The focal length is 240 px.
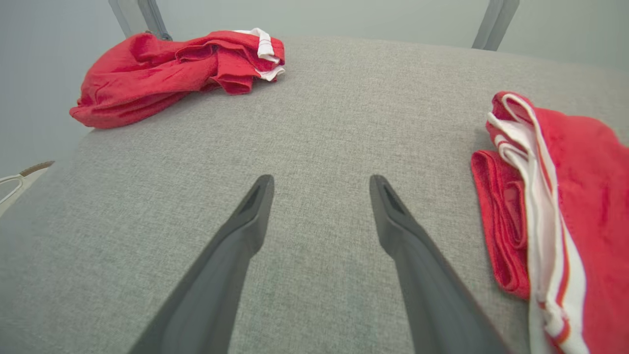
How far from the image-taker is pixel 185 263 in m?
0.148

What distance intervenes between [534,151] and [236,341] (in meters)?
0.204

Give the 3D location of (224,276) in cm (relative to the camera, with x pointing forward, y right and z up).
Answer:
(6.6, -2.5, -2.9)

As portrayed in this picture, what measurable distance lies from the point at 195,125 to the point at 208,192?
0.087m

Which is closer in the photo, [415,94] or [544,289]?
[544,289]

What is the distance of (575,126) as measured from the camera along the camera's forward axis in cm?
15.3

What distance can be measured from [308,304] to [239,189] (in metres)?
0.092

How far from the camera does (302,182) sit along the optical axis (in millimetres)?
181

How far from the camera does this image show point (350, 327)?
0.124m

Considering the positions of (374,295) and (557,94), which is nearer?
(374,295)

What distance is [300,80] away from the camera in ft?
0.903

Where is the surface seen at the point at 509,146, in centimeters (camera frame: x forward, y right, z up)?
(15.3, 12.7, 1.5)

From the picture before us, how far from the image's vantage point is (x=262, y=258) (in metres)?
0.148

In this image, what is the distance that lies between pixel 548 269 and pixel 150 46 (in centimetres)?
39.4

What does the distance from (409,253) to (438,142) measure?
156mm

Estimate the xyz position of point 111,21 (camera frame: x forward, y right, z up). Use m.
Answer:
(0.619, -0.545, 0.399)

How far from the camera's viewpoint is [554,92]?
0.248 m

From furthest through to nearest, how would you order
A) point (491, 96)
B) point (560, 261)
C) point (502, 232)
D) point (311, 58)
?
point (311, 58)
point (491, 96)
point (502, 232)
point (560, 261)

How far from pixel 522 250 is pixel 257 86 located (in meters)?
0.266

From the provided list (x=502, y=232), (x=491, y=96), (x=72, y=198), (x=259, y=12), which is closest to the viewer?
(x=502, y=232)

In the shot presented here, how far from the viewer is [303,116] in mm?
230

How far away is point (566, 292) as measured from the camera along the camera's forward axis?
10.3 cm

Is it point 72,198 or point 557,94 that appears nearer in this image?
point 72,198
